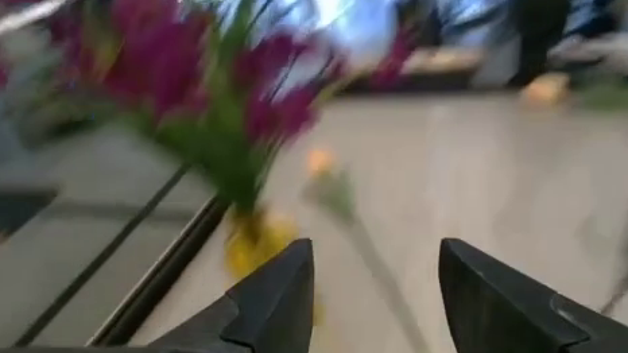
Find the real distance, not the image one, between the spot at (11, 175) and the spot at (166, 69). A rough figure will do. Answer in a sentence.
The distance separating the spot at (11, 175) and the spot at (166, 69) is roughly 3.5 meters.

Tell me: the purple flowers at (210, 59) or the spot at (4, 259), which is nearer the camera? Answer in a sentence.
Depth-wise, of the purple flowers at (210, 59) and the spot at (4, 259), the nearer is the purple flowers at (210, 59).

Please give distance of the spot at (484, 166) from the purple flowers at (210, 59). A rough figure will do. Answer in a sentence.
Between the spot at (484, 166) and the purple flowers at (210, 59), the distance is 0.4 meters.

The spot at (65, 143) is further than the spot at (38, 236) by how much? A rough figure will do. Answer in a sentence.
The spot at (65, 143) sits deeper in the scene than the spot at (38, 236), by 1.0 meters.

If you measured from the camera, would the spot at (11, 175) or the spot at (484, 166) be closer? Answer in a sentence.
Between the spot at (484, 166) and the spot at (11, 175), the nearer to the camera turns out to be the spot at (484, 166).

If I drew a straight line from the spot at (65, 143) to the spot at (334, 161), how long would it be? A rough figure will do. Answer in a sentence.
distance from the spot at (65, 143) to the spot at (334, 161) is roughly 3.3 meters

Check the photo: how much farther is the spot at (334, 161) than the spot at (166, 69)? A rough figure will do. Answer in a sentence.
The spot at (334, 161) sits deeper in the scene than the spot at (166, 69), by 0.4 meters.

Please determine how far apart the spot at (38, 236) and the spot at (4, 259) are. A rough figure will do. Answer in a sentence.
The straight-line distance between the spot at (38, 236) and the spot at (4, 259) is 0.2 meters.

